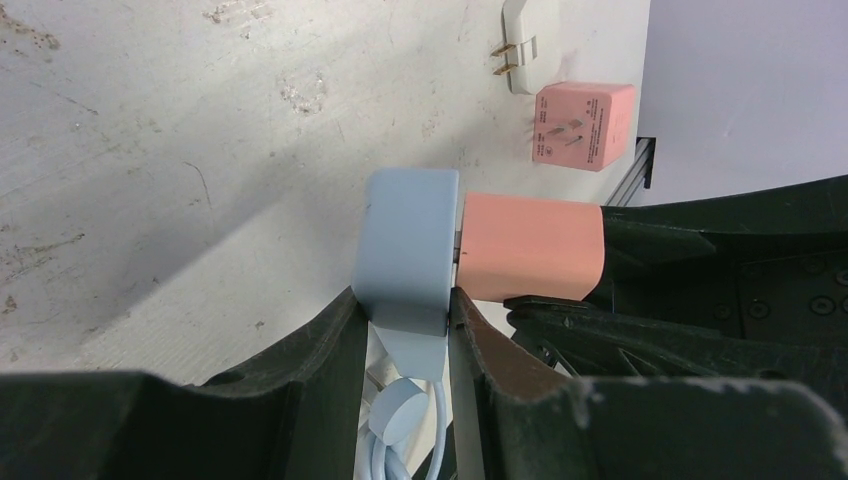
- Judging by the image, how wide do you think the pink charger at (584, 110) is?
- 3.1 inches
